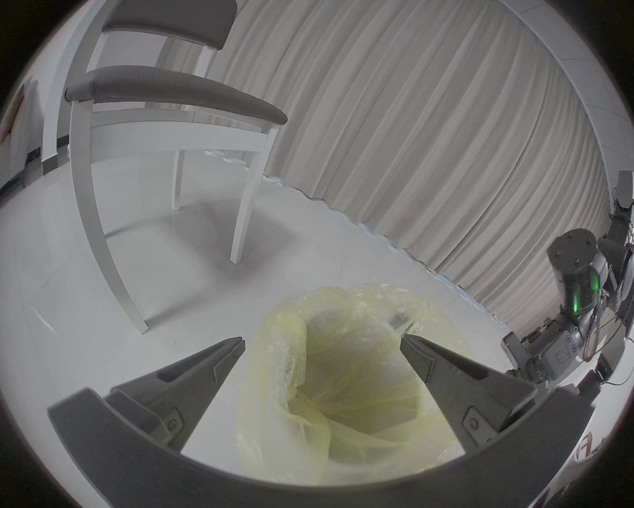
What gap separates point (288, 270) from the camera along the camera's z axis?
62.2cm

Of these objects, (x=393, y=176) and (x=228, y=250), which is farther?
(x=393, y=176)

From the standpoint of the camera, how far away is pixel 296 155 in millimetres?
1142

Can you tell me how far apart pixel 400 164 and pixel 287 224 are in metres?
0.902

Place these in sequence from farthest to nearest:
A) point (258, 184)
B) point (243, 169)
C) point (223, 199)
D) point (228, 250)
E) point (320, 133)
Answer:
point (243, 169) > point (320, 133) > point (223, 199) > point (228, 250) > point (258, 184)

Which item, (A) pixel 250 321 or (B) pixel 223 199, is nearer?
(A) pixel 250 321

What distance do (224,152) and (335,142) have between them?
0.974 m

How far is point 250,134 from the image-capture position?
0.272m

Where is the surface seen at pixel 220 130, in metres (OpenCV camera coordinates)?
(-0.152, -0.196, 0.210)

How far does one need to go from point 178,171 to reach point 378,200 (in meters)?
1.215

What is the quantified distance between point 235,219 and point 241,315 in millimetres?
457

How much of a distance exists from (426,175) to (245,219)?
123.7 centimetres

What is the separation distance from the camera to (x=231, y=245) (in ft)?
1.899

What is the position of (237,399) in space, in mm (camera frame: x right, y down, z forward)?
(-163, 295, 267)

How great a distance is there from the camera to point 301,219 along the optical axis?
977 millimetres

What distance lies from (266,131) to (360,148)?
0.968 m

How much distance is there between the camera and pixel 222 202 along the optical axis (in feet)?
2.458

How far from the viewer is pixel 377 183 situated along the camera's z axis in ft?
3.635

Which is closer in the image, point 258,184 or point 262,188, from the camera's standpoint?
point 258,184

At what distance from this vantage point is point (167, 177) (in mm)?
691

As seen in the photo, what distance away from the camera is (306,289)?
1.946ft

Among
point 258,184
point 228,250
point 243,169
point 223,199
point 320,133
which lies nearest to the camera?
point 258,184

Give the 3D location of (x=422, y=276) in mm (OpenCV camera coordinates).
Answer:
(829, 169, 1210)
